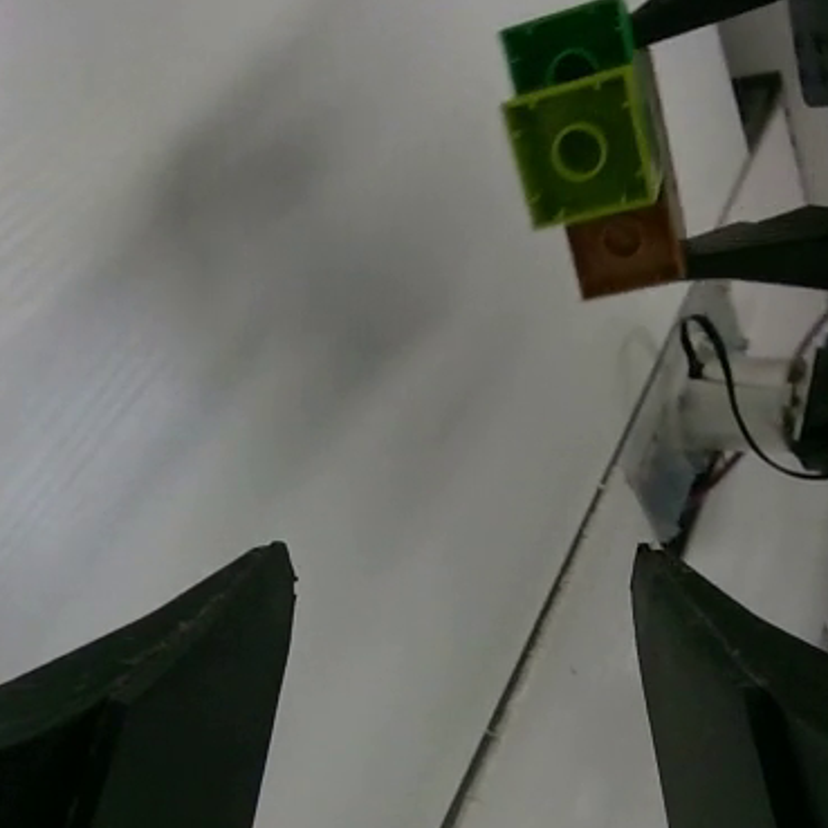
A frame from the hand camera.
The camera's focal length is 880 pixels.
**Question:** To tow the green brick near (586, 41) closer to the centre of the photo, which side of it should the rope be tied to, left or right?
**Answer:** Left

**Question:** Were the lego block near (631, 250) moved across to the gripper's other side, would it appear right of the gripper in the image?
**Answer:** No

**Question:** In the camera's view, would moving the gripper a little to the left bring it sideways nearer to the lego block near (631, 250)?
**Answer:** No

